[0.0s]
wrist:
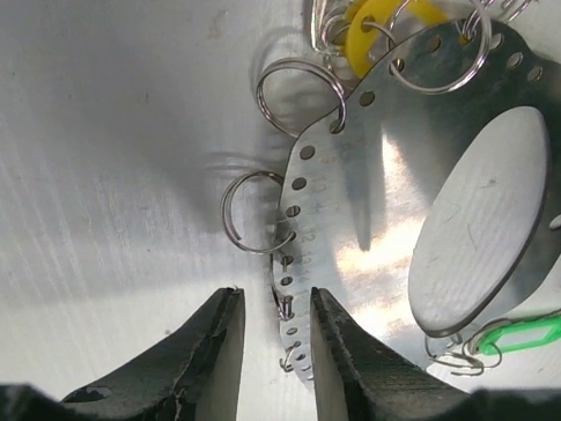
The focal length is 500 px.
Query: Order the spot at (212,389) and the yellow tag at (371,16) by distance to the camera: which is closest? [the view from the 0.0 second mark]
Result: The spot at (212,389)
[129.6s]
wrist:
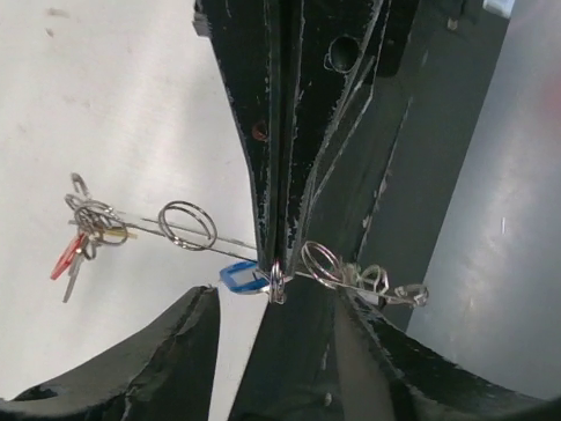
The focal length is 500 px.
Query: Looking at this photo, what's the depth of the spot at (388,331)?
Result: 0.108 meters
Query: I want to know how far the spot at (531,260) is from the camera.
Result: 0.468 meters
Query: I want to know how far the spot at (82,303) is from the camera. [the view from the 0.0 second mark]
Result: 0.161 meters
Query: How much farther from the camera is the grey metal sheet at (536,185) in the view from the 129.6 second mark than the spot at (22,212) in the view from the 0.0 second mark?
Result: 0.336 meters
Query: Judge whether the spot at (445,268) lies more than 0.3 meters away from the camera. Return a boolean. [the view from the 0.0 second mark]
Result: False
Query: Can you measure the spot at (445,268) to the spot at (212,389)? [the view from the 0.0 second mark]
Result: 0.127 meters
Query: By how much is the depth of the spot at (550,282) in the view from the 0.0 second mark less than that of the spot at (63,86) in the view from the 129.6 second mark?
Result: 0.181 meters
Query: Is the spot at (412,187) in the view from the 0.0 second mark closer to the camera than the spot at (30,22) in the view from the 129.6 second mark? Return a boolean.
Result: True
